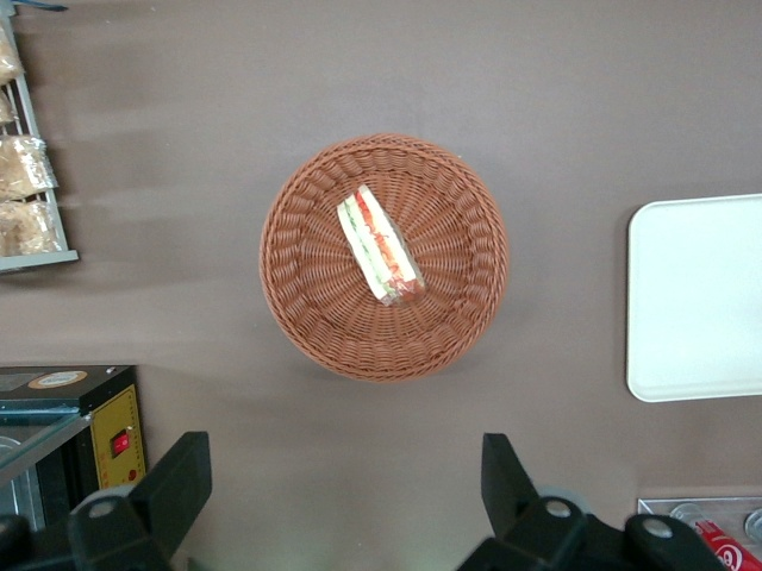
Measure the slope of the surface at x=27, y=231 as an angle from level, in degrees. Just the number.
11

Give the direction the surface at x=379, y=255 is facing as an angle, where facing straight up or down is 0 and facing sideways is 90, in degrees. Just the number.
39

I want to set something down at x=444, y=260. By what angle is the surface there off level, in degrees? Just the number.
1

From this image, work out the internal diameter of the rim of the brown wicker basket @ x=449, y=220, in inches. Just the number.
10.8

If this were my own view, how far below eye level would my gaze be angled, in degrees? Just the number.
81

